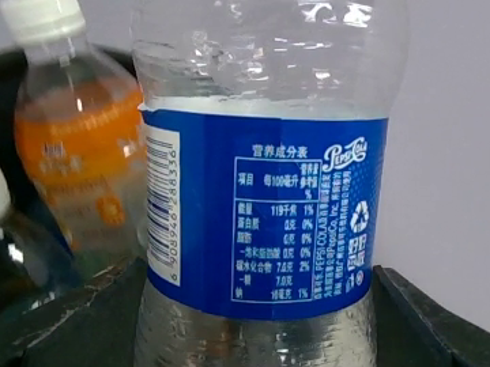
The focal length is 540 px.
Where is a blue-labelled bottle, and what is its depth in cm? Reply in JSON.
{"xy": [270, 15], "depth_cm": 11.3}
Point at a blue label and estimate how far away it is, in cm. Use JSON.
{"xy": [264, 204], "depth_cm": 11.2}
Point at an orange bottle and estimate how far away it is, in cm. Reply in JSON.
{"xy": [79, 133], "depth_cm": 21.8}
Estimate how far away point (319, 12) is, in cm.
11.4
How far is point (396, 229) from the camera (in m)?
0.648
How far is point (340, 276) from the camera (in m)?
0.122
